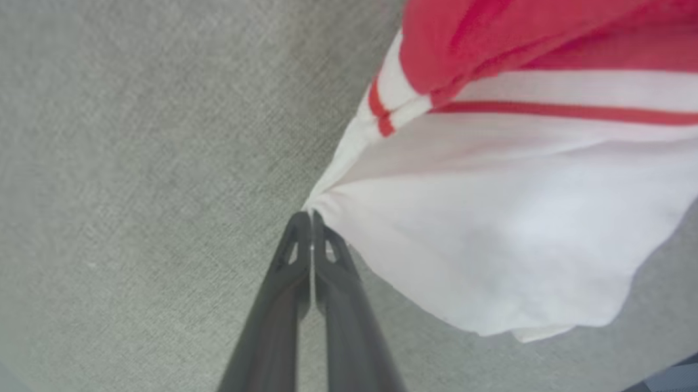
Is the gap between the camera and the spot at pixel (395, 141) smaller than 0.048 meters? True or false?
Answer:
false
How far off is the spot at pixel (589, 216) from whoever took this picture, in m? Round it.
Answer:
0.12 meters
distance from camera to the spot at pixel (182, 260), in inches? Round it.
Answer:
6 inches
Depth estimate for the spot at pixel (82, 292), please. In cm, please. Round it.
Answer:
16 centimeters
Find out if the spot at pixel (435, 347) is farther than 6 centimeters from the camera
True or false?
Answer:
true
